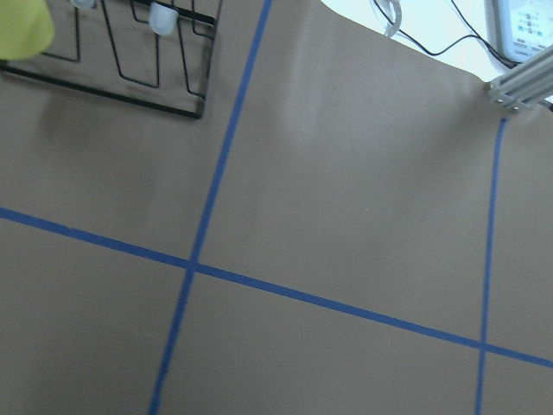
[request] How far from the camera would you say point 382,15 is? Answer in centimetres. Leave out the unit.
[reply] 64.6
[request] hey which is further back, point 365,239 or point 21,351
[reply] point 365,239
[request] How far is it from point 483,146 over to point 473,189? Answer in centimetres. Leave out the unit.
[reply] 7.4
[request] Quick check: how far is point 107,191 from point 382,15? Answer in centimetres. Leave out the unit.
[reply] 50.5
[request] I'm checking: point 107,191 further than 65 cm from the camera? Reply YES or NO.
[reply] NO.
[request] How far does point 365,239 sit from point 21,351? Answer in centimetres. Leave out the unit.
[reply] 40.4
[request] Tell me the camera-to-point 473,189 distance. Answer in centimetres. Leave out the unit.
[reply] 58.9
